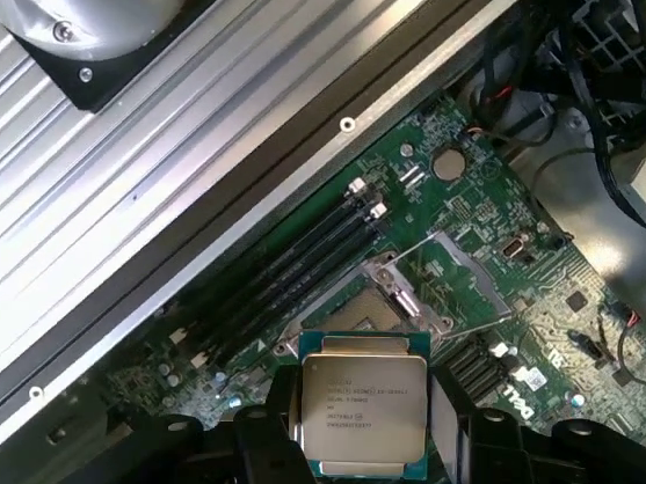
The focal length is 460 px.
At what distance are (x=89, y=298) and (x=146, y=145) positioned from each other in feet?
0.666

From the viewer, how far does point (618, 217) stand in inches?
11.88

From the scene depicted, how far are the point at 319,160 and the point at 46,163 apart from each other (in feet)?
0.886

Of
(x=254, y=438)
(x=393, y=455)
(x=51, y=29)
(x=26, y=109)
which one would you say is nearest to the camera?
(x=254, y=438)

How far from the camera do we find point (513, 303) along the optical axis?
292 mm

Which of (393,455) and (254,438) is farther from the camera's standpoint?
(393,455)

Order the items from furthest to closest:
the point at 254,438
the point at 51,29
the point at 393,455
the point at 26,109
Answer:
the point at 26,109
the point at 51,29
the point at 393,455
the point at 254,438

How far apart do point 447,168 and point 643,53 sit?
11.2 centimetres

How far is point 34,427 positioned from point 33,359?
3.21 inches

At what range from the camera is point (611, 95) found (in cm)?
24.6

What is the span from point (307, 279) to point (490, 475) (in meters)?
0.223

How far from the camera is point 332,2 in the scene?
1.036 ft

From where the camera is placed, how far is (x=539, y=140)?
0.997ft

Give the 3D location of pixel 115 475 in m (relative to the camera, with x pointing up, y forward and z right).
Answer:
(-0.042, 0.081, -0.037)

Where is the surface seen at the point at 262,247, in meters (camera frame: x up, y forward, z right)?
(-0.003, 0.298, -0.039)

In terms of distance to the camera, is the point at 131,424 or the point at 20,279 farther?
the point at 20,279

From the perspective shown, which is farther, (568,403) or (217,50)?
(217,50)

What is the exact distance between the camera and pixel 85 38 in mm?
291

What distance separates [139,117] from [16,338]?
7.42 inches

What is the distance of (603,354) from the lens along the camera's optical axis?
0.956 feet

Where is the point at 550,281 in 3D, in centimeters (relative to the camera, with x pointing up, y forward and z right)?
(-2.6, 29.1, 14.7)

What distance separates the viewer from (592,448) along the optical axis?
0.091m

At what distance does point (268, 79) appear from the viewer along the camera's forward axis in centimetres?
31.9
